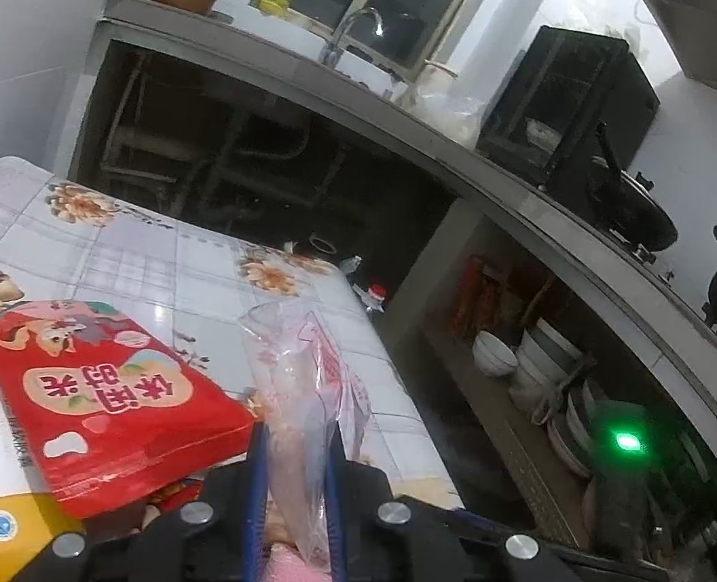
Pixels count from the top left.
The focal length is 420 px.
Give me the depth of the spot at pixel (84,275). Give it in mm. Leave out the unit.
338
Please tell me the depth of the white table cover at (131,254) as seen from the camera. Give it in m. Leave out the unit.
0.413
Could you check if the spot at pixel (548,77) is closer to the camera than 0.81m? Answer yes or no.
no
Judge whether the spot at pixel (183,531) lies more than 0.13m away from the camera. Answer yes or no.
no
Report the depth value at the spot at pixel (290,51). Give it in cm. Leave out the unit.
84.5
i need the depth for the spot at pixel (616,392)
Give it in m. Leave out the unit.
0.944
